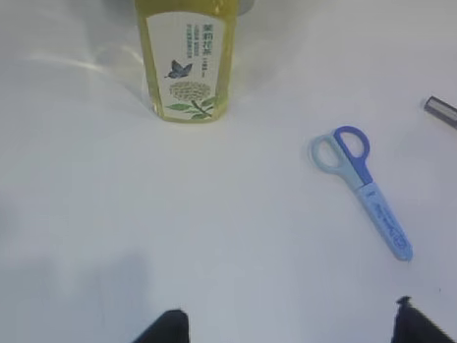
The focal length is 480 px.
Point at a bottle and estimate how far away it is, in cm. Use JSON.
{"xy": [187, 30], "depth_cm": 28.1}
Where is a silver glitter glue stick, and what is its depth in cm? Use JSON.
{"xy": [455, 118], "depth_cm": 42.5}
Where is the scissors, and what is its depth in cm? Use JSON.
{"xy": [351, 167], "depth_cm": 39.6}
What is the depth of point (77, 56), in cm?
39.1
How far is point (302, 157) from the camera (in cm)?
39.7
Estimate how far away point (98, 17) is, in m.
0.405
